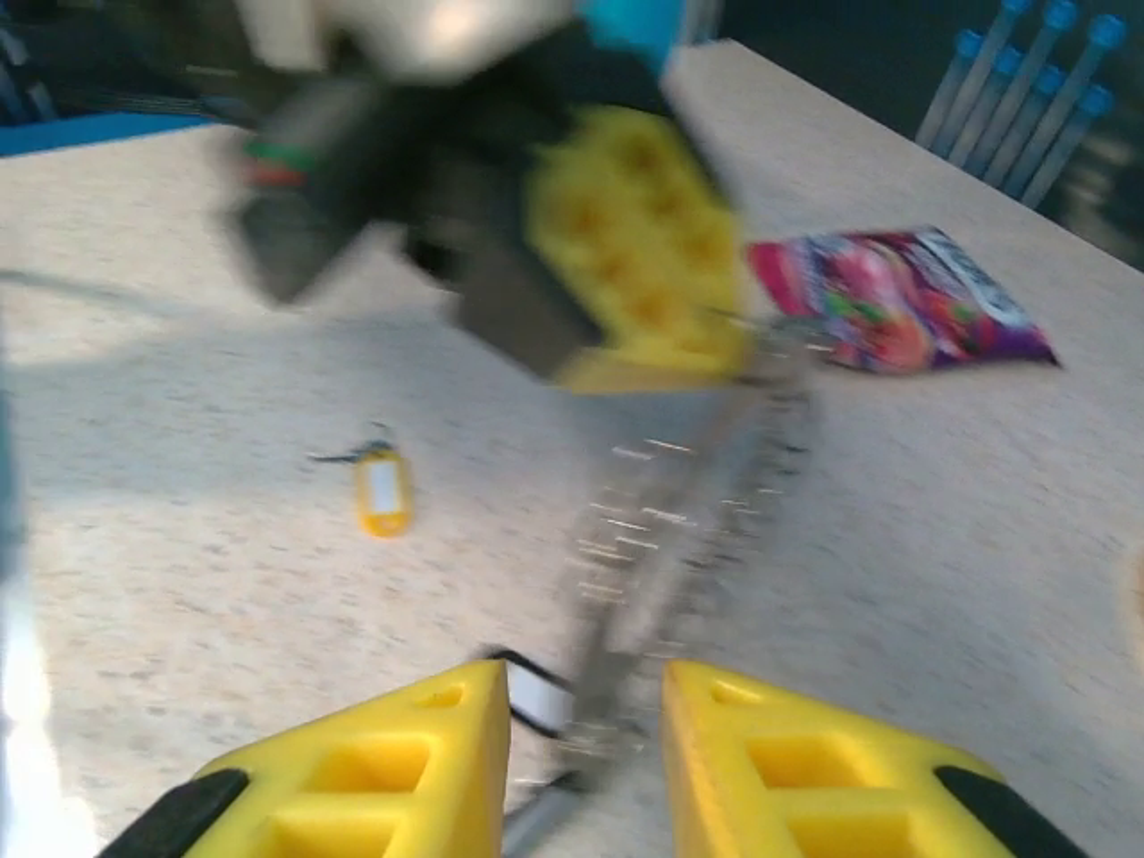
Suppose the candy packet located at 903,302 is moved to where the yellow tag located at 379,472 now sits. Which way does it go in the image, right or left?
left
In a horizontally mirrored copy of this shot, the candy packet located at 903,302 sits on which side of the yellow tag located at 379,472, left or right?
left
